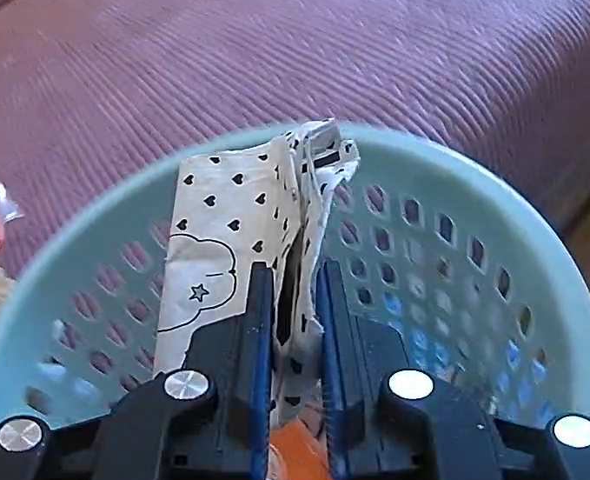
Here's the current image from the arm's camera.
- When you look at this picture and think about how far things are from the camera, which would you say is nearer, pixel (401, 378) or pixel (152, 158)?
- Pixel (401, 378) is closer to the camera.
- When you look at this picture and think about how far things are from the camera, which would you say is nearer, pixel (194, 85) or pixel (411, 123)?
- Pixel (411, 123) is closer to the camera.
- When you look at this picture and think about how far things are from the camera, which would you say is nearer, pixel (136, 239) or pixel (496, 324)?
- Pixel (496, 324) is closer to the camera.
- How far into the scene is pixel (205, 426), counting from the camera?
- I'd say 8.1 centimeters.
